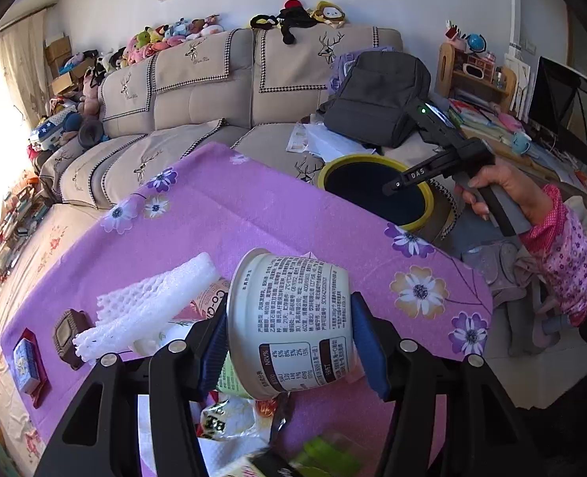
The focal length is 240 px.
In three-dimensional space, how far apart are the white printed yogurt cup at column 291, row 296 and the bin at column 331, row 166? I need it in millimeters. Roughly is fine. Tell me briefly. They're about 425 mm apart.
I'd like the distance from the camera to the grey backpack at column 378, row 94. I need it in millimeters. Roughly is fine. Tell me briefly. 717 mm from the camera.
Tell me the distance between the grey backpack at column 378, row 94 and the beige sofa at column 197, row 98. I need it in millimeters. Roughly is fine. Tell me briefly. Looks like 1016 mm.
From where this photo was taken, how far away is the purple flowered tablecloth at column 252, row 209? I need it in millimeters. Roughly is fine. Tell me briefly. Roughly 346 mm.
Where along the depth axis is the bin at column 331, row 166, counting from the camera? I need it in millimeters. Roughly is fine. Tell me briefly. Close to 486 mm.
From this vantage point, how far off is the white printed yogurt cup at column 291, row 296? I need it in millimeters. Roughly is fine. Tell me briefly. 107 mm or so.
